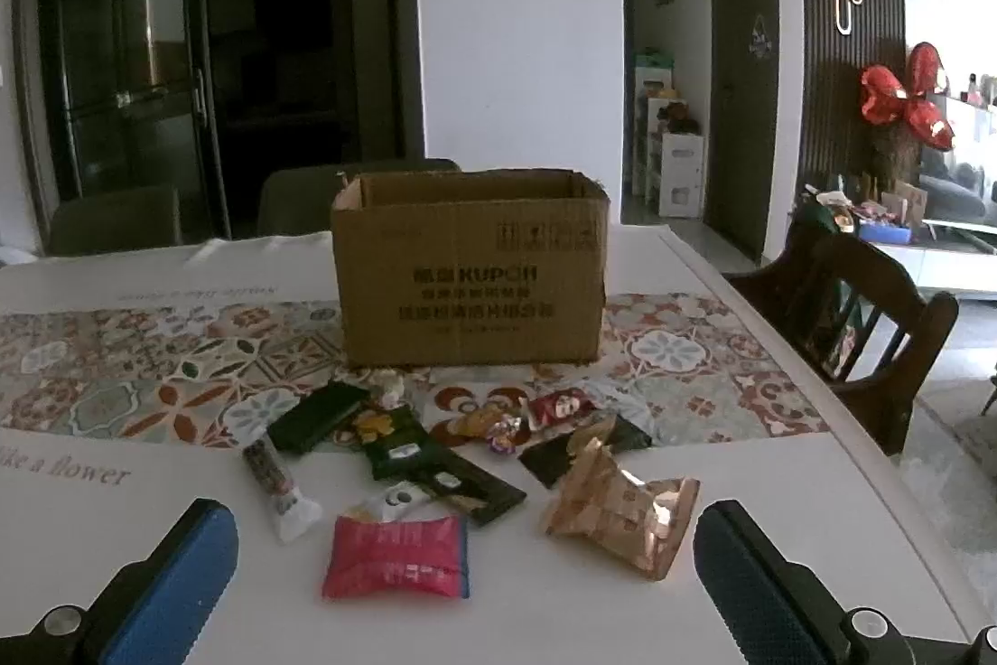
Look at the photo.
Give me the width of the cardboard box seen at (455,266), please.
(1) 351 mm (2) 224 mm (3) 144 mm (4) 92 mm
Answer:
(2) 224 mm
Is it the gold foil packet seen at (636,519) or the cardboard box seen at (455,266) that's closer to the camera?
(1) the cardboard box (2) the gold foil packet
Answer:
(2) the gold foil packet
